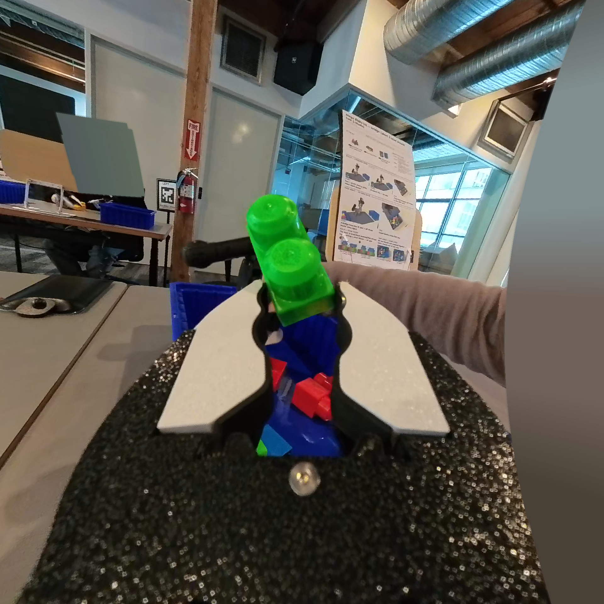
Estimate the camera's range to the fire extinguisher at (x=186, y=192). The camera is separated from the fire extinguisher at (x=186, y=192) by 221.7 centimetres.
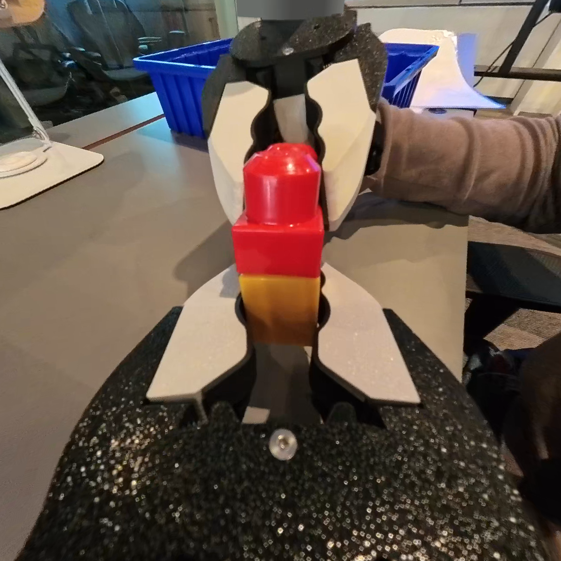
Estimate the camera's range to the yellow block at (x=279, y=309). The camera is separated from the yellow block at (x=279, y=309) by 9.7 centimetres.
